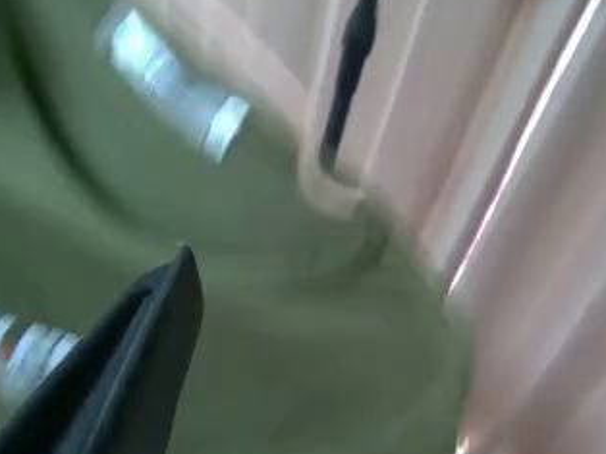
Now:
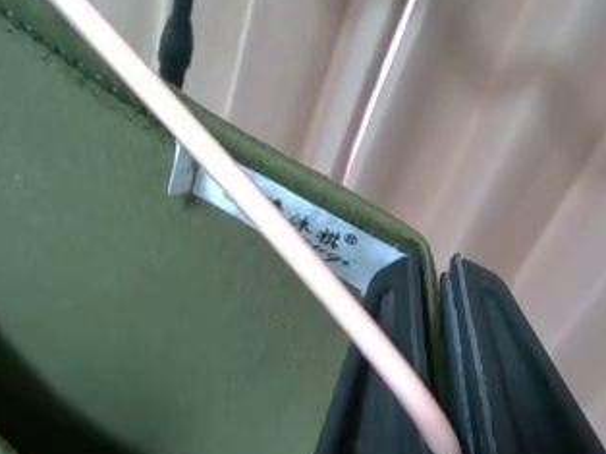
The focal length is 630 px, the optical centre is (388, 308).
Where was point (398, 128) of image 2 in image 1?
[572, 123]
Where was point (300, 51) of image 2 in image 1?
[473, 42]
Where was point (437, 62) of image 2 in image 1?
out of view
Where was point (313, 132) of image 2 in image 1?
[479, 125]
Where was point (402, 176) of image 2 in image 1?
[571, 174]
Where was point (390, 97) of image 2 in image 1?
[566, 90]
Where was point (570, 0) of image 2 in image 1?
out of view
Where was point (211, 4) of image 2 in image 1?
out of view
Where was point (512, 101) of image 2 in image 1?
out of view
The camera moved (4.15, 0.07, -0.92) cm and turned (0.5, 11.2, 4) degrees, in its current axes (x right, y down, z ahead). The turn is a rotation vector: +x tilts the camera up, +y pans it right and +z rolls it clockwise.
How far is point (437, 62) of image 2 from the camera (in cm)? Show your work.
In image 1: out of view, so can't triangulate
Depth ≈ 71.4 cm
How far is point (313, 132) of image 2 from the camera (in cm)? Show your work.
In image 1: (479, 125)
Lens distortion: small
Corrected for the turn = (479, 125) rotated by (-0.5, -11.2, -4) degrees = (343, 131)
Disparity in x = 343 - 313 = 30 px
Pixels from centre = 343 - 388 = -45 px
Depth = (focal length * move right - pixels from centre * move ahead) / disparity = (630 * 4.15 - (-45) * (-0.92)) / 30 = (2614.5 - 41.4) / 30 = 2573.1 / 30 = 85.8 cm
